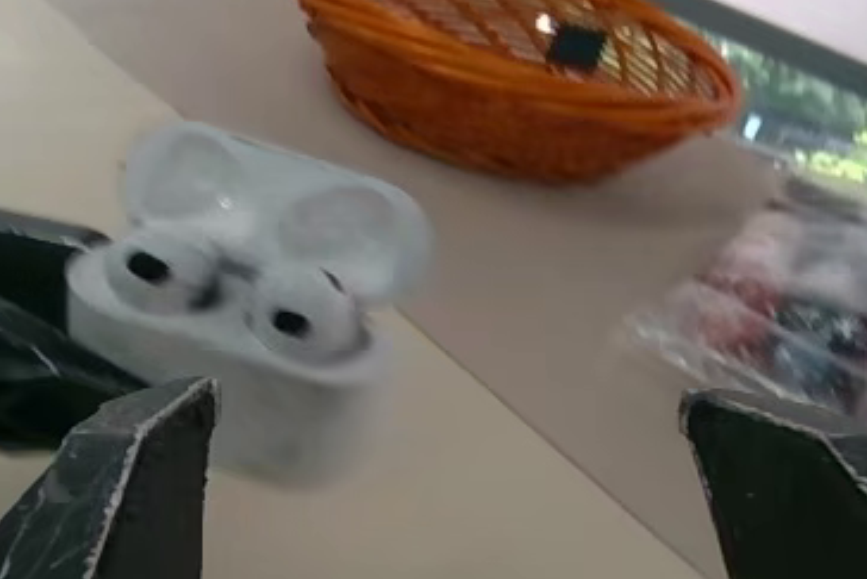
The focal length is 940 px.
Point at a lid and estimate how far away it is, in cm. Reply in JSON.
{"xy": [267, 203], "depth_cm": 15.8}
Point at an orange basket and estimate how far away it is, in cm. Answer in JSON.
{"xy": [444, 63], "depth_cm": 43.3}
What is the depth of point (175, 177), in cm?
15.6
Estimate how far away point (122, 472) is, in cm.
7.4
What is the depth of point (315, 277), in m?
0.147
